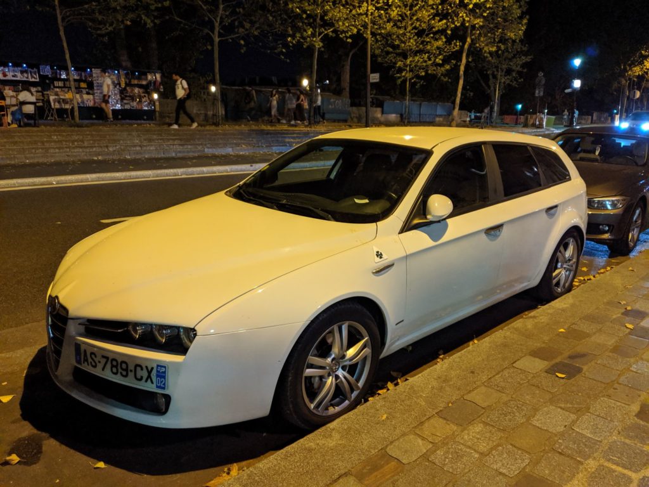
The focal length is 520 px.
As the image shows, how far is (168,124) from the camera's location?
873 inches

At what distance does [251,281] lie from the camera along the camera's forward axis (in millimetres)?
2561

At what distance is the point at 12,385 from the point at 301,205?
217 cm

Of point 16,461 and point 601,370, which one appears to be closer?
point 16,461

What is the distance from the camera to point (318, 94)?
28734 millimetres

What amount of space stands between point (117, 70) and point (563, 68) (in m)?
40.7

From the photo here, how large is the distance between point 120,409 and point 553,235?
3.72 meters

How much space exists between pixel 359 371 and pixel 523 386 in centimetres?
99

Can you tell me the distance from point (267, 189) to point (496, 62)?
39.2m

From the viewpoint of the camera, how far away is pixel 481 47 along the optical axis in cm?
2925

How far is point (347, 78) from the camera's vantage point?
35.1 meters

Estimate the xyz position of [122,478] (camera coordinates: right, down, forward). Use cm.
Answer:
(-99, 115, 253)

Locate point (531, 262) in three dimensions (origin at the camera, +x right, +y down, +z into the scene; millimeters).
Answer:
(1748, 158, 4363)

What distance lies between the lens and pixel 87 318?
2561mm

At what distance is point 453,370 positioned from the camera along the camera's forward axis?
3.27 m

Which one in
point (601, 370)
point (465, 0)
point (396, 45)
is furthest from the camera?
point (396, 45)

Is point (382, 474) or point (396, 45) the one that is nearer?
point (382, 474)

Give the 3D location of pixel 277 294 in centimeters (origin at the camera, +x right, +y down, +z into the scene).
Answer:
(-23, 25, 254)

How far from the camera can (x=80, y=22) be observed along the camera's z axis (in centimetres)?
2016

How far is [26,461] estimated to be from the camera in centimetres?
261

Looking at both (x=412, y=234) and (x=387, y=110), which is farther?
(x=387, y=110)

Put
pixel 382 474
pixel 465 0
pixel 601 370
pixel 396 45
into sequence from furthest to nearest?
pixel 396 45 > pixel 465 0 > pixel 601 370 > pixel 382 474

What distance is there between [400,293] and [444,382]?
60 cm
